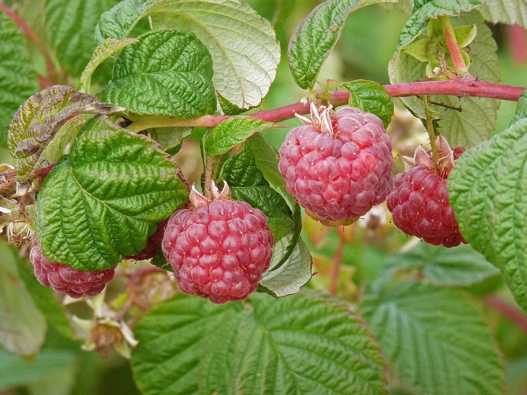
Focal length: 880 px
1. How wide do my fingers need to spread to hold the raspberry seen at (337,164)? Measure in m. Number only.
0.020
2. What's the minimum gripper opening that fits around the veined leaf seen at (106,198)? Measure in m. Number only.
0.028
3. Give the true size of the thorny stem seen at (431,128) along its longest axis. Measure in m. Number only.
0.014
